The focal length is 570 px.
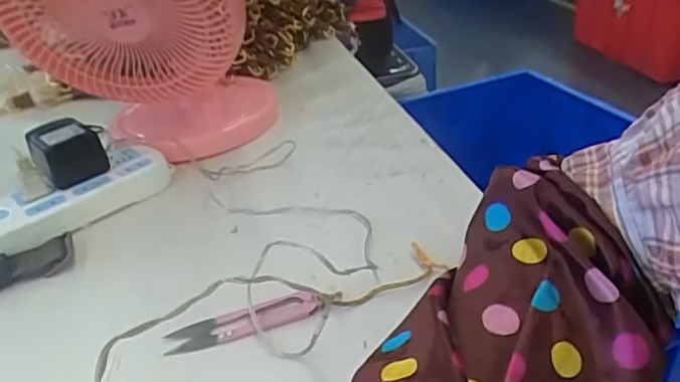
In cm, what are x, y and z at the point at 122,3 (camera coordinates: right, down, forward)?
(-19.3, -16.6, 50.7)

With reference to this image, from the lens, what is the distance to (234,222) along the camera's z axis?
496 mm

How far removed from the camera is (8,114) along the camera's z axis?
77.9 centimetres

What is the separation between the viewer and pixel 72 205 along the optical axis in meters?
0.505

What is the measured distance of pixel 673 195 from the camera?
0.846 feet

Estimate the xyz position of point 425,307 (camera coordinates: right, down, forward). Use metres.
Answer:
(0.044, 0.060, 0.298)

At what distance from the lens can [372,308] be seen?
1.265 ft

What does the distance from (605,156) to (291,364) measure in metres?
0.221

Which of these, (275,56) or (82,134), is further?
(275,56)

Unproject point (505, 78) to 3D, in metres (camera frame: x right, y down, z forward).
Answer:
(0.392, -0.266, 1.357)

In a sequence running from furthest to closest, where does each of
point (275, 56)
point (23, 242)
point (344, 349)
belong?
1. point (275, 56)
2. point (23, 242)
3. point (344, 349)

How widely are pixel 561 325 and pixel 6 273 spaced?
16.00 inches

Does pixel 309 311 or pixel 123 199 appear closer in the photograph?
pixel 309 311

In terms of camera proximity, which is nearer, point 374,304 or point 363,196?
point 374,304

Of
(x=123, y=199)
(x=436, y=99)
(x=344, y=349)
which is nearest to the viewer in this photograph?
(x=344, y=349)

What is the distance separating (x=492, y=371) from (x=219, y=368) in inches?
7.03

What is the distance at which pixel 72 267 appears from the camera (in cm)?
46.4

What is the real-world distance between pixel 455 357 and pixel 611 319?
0.274 feet

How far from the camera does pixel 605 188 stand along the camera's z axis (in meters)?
0.303

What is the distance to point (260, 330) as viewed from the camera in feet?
1.241

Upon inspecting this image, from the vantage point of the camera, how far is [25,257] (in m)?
0.469

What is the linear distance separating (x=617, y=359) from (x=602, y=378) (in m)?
0.014

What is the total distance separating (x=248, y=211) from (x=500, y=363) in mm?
293
